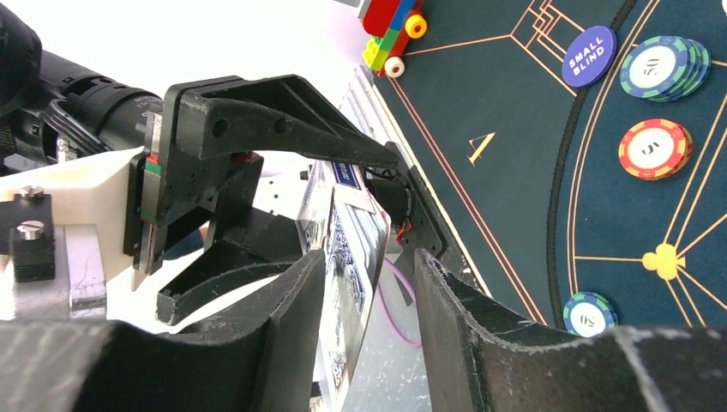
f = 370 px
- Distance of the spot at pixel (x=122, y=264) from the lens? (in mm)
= 162
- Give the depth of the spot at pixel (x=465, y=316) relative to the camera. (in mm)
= 81
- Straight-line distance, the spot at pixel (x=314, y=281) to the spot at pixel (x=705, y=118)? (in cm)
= 27
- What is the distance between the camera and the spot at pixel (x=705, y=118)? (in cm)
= 24
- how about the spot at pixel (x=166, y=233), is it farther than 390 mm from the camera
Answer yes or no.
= No.
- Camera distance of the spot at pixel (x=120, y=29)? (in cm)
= 51
